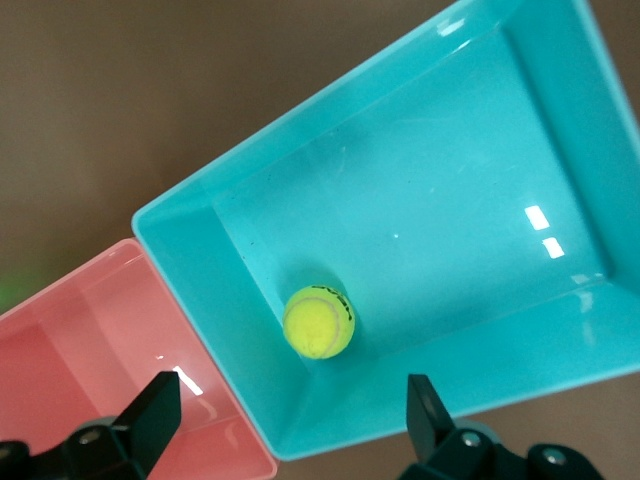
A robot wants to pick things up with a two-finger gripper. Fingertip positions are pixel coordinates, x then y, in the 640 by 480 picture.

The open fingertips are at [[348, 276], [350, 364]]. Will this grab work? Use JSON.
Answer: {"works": false, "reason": "blocked"}

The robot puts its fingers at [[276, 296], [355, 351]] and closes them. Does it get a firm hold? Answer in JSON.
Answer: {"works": true}

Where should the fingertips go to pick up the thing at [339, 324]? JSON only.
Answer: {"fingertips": [[279, 294], [362, 340]]}

